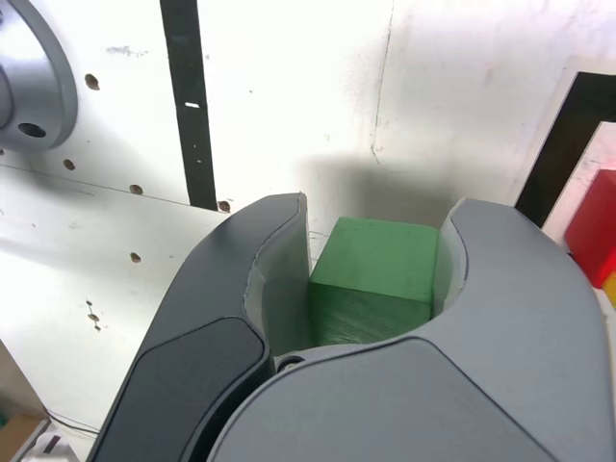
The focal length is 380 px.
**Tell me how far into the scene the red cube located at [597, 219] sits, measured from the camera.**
16.8 cm

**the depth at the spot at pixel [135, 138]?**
23.0 cm

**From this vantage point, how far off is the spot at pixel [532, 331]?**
6.2 cm

